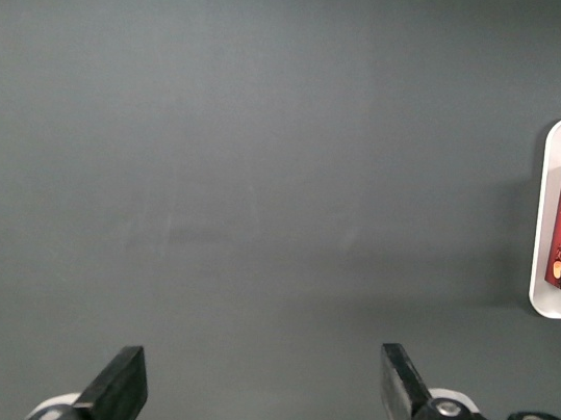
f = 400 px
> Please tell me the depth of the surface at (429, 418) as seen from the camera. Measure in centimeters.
Close to 9.8 cm.
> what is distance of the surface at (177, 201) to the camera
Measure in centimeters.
Roughly 54.7 cm.
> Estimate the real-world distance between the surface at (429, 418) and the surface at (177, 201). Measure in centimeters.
Roughly 48.7 cm in a straight line.
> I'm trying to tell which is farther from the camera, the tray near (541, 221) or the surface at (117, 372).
I think the tray near (541, 221).
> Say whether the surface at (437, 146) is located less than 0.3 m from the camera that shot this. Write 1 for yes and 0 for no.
0
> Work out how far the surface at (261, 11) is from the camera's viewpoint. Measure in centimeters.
Roughly 50.8 cm.
